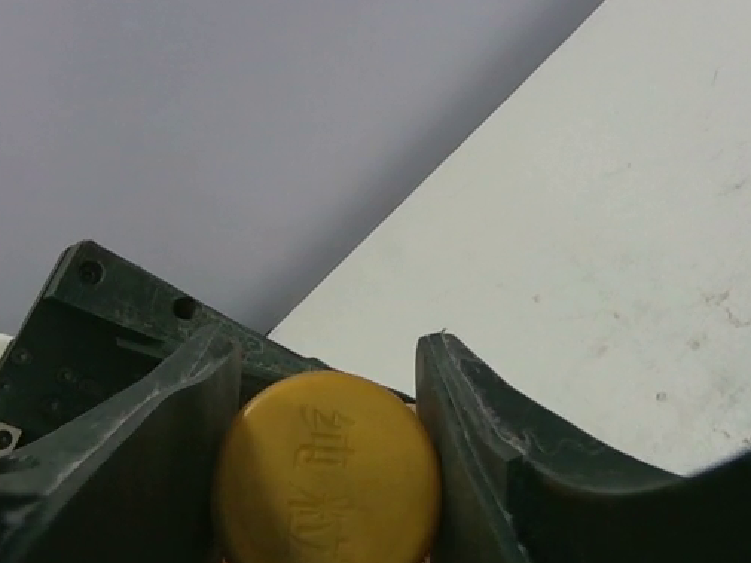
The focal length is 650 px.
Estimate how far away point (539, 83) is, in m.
0.722
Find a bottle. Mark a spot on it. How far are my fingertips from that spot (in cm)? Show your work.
Where the fingertips would meet: at (328, 342), depth ~ 14.9 cm
Bottle: at (326, 468), depth ~ 10.8 cm
Ahead = object depth - fingertip depth = 10.8 - 14.9 = -4.1 cm
Right of the fingertips ~ 0.0 cm
Down from the fingertips ~ 1.6 cm
Total distance = sqrt(ahead**2 + right**2 + down**2) = sqrt((-4.1)**2 + 0.0**2 + 1.6**2) = 4.4 cm
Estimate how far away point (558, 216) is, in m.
0.602
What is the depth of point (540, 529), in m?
0.063
